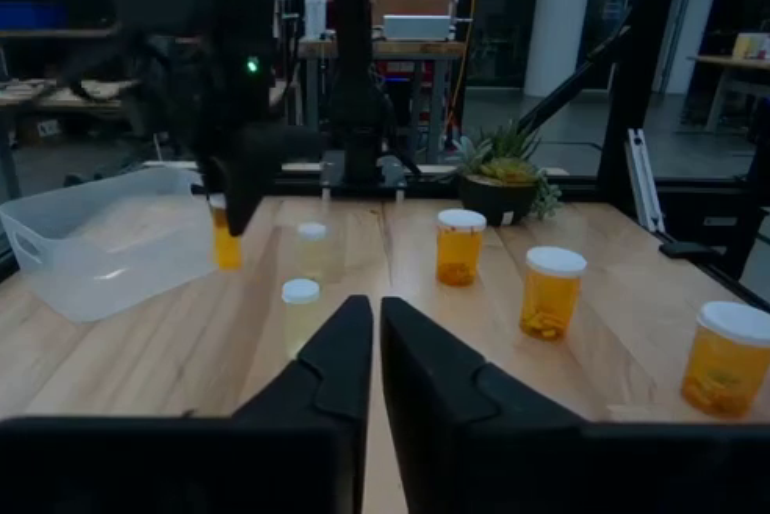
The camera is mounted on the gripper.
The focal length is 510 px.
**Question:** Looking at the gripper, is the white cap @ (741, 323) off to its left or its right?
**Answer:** Right

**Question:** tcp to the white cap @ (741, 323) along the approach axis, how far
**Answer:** 7.5 in

